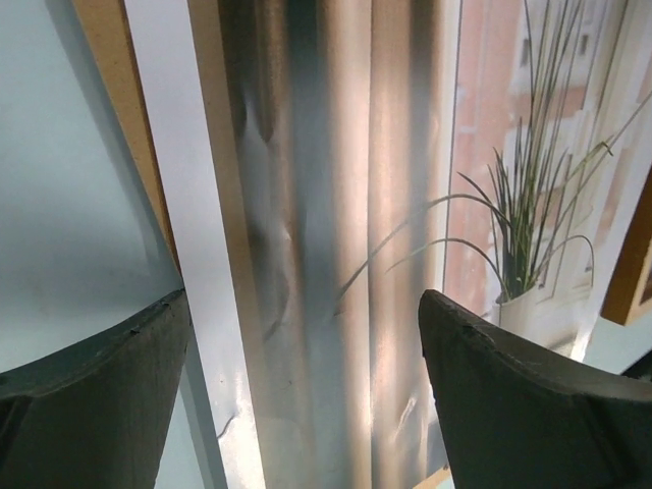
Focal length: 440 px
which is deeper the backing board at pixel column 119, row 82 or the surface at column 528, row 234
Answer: the surface at column 528, row 234
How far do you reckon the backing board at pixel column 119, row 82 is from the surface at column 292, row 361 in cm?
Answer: 12.6 centimeters
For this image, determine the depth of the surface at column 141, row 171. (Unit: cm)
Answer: 13.0 centimeters
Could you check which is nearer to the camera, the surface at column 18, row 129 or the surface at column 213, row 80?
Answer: the surface at column 18, row 129
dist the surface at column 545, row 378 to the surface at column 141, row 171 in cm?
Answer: 11.7 centimeters
